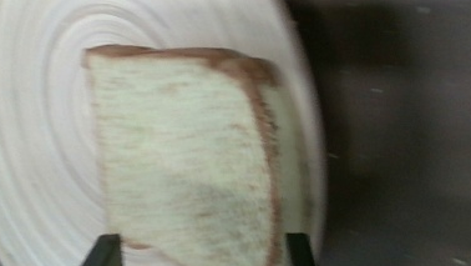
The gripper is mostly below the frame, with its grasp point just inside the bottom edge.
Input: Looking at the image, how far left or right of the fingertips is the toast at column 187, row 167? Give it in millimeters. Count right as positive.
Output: -10
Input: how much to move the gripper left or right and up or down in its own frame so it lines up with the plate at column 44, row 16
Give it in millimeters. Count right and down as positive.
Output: -108, -83
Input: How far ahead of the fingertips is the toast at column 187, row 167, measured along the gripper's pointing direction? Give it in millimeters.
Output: 65
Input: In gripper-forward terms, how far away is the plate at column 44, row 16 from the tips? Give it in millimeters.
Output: 154
